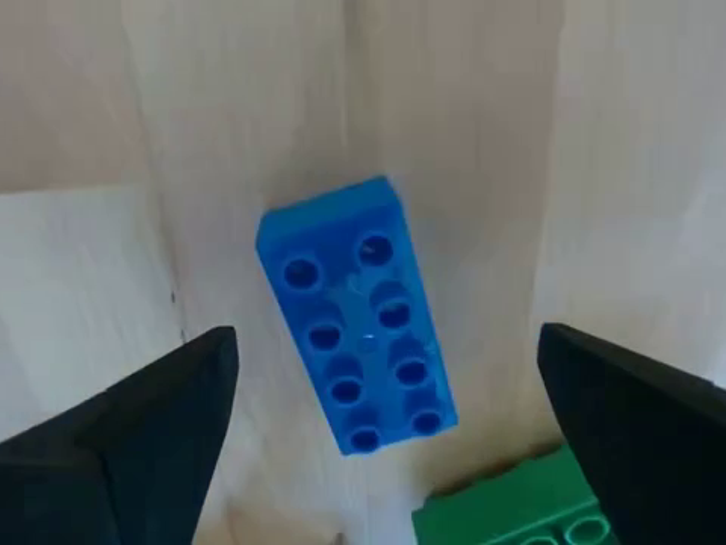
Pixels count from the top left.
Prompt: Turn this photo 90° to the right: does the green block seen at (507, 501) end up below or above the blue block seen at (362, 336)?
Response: Below.

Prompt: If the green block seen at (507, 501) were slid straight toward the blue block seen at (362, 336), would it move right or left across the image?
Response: Left.

